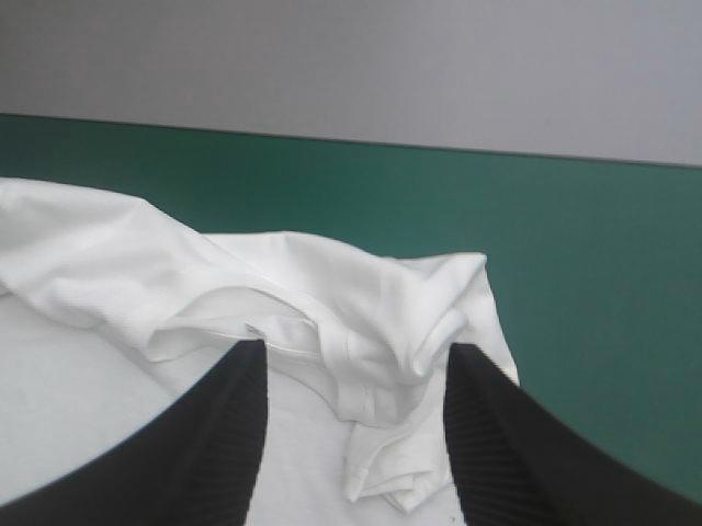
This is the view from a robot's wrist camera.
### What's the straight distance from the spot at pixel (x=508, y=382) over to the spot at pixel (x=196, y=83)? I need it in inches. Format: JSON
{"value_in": 19.7}

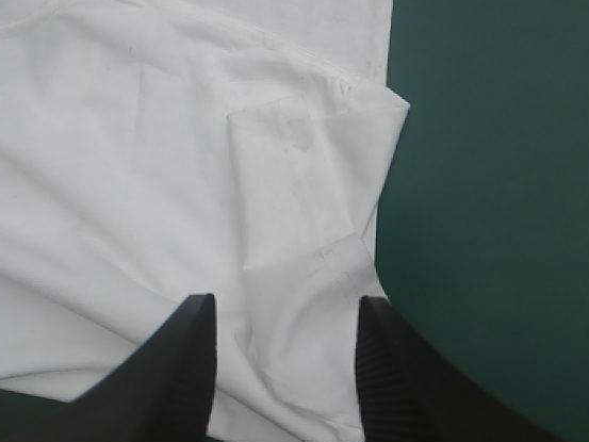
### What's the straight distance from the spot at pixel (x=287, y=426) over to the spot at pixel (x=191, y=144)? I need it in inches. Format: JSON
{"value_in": 6.5}

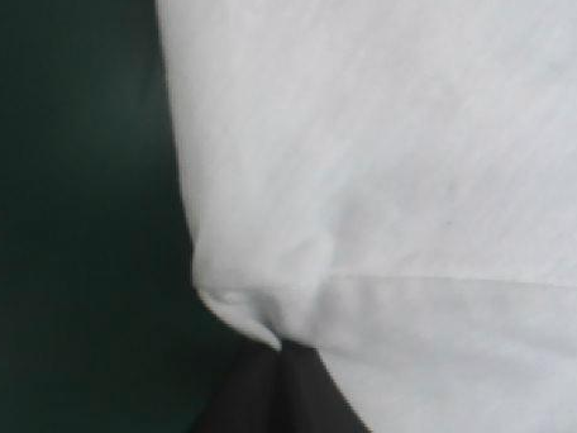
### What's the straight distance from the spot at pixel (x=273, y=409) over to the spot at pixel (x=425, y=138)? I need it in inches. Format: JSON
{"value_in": 2.0}

